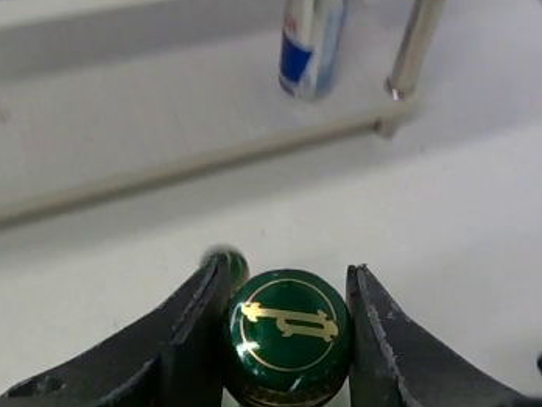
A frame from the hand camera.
[request] what is distance of the surface at (460, 328) to the camera
Use centimetres.
[reply] 52.5
[request] What's the depth of the surface at (299, 41) in this frame? Use centimetres.
[reply] 50.8
[request] Roughly how far is the surface at (508, 275) from the surface at (22, 323) in the actual scene? Use centimetres.
[reply] 42.6
[request] Say how far the surface at (410, 253) is from the surface at (30, 44). Use centimetres.
[reply] 40.0
[request] How far does the camera sit from the surface at (508, 275)? Use centimetres.
[reply] 55.7
